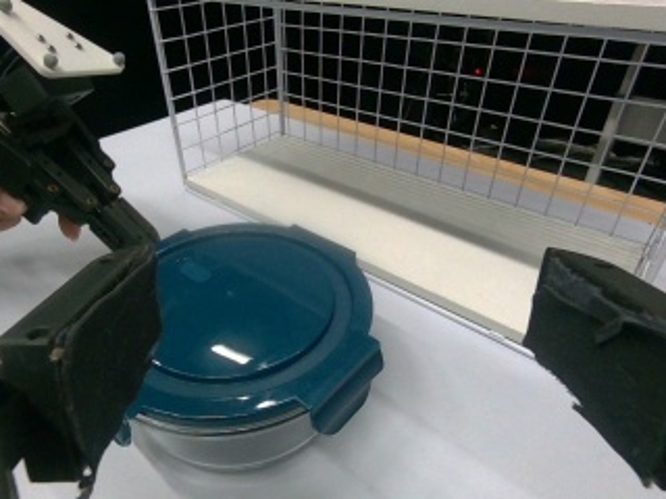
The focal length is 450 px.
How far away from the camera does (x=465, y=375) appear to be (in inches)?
11.15

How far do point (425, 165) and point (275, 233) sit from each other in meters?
0.271

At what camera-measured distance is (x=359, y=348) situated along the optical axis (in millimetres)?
210

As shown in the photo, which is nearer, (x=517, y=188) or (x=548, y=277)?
(x=548, y=277)

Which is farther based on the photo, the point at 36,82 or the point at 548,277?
the point at 36,82

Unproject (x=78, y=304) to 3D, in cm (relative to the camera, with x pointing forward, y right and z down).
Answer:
(6.8, -4.0, 0.9)

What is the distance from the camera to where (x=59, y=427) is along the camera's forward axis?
6.2cm

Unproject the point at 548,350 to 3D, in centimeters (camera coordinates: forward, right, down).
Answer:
(8.9, 4.1, 1.9)

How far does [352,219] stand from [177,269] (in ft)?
0.616

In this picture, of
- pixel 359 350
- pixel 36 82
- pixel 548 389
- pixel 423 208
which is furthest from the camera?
pixel 423 208

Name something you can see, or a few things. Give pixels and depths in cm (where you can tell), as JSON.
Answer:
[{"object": "white wire rack", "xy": [483, 125]}, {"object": "dark teal clip-on lid", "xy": [254, 312], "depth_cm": 22.4}]

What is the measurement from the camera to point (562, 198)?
452 mm

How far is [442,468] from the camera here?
234 mm

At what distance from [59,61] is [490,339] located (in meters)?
0.307

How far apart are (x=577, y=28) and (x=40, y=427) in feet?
0.797

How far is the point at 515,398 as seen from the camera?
0.271 meters

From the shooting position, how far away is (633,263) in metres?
0.363

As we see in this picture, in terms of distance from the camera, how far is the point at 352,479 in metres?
0.227
